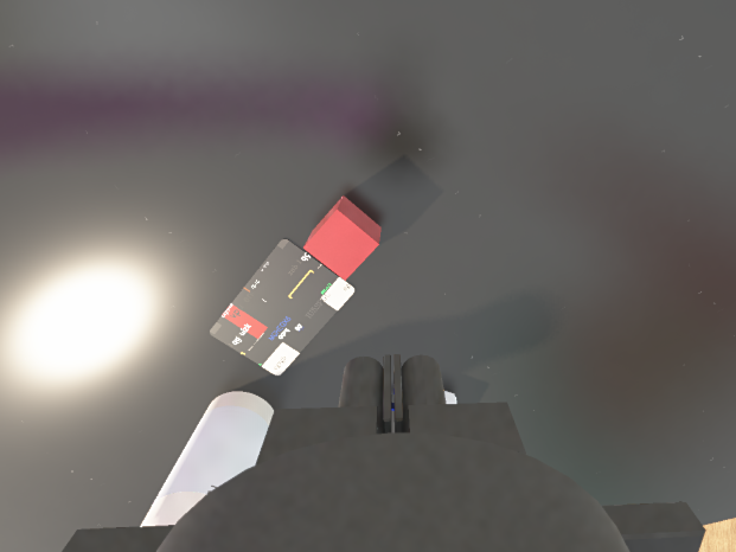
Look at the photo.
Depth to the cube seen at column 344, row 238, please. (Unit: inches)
9.8 inches
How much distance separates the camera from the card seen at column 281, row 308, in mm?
302 millimeters
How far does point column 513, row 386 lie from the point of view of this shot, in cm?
31.7 centimeters
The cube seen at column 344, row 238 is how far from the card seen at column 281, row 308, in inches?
3.1 inches
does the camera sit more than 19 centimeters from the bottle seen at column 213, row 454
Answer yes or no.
yes
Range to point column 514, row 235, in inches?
10.7 inches
